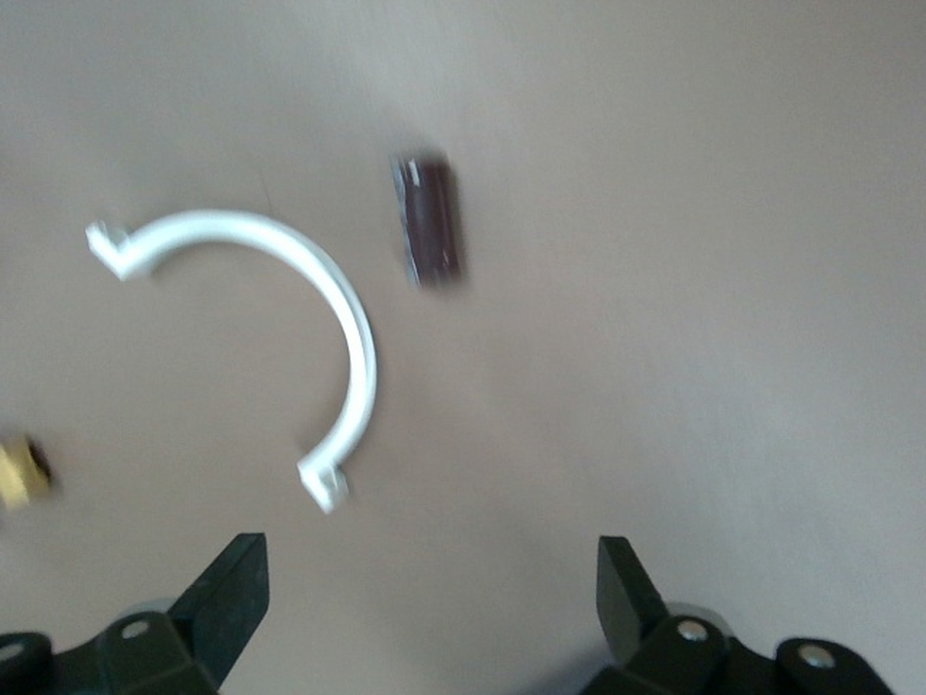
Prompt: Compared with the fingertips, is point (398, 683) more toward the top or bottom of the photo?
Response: Bottom

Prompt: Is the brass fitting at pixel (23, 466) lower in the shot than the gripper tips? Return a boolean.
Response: False

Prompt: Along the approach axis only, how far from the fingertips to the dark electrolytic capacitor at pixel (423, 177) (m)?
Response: 0.13 m

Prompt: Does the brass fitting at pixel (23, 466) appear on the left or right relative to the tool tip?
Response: Left

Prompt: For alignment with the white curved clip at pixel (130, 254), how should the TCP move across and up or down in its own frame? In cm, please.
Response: Left 17 cm and up 10 cm

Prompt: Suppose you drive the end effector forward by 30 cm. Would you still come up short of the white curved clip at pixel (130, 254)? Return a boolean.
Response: False

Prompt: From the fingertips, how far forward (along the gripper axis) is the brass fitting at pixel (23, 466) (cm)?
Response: 18 cm

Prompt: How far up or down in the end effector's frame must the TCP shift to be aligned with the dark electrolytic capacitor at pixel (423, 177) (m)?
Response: Up 0.14 m

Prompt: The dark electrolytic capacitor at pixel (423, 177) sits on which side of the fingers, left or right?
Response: Left

